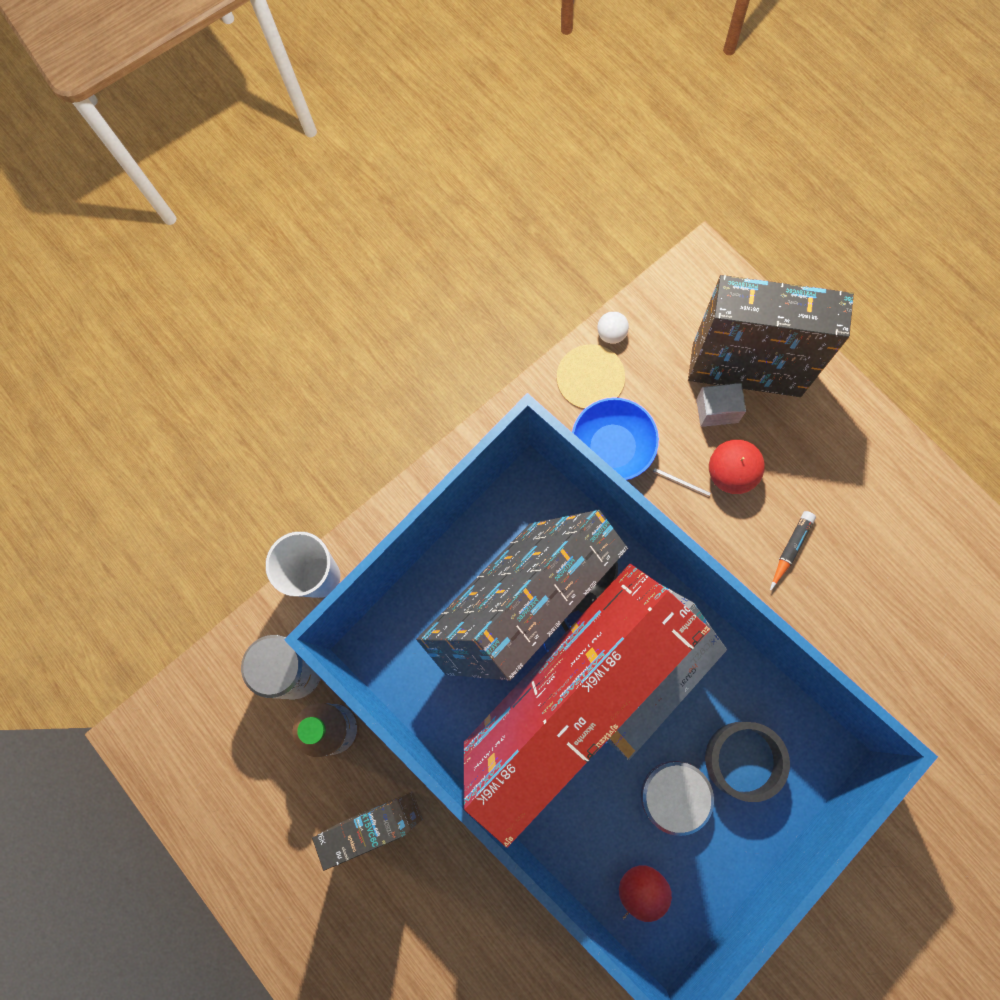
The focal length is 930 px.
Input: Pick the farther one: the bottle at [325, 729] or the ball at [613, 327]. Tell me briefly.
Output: The ball is the more distant one.
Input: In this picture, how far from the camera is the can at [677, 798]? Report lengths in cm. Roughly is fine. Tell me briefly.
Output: Its depth is about 111 cm.
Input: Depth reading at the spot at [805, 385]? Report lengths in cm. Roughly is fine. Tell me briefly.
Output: That's 121 cm.
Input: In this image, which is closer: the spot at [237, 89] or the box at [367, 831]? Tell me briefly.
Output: Closer: the box at [367, 831]
